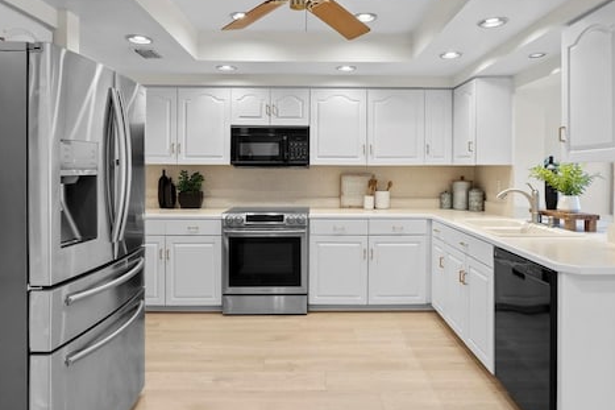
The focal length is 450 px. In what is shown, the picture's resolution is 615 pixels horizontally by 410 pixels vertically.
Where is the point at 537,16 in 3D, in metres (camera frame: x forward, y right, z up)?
(2.53, 1.35, 1.11)

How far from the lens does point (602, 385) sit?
77.9 inches

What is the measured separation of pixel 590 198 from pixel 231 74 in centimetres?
326

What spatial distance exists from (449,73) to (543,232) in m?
1.83

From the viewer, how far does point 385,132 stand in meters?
4.30

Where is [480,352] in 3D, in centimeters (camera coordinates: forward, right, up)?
(287, 109, -93)

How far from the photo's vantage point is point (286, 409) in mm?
2501

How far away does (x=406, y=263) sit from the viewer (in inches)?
160

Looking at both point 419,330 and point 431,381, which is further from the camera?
point 419,330

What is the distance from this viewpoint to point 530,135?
387 centimetres

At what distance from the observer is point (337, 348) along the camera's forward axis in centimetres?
331

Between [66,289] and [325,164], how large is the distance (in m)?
2.89

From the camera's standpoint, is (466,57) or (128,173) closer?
(128,173)

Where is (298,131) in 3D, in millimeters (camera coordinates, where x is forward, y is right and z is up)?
(4275, -86, 713)

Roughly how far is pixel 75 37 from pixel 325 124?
2.30 meters

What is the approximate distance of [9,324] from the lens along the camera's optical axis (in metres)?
1.67

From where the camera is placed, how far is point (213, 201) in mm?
4698

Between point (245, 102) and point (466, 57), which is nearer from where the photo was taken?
point (466, 57)

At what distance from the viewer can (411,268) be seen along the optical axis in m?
4.06

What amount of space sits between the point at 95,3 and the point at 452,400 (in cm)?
293

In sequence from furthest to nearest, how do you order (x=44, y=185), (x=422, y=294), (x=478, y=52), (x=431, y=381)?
1. (x=422, y=294)
2. (x=478, y=52)
3. (x=431, y=381)
4. (x=44, y=185)

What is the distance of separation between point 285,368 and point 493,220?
1990 mm

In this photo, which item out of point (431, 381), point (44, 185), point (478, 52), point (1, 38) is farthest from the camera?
point (478, 52)
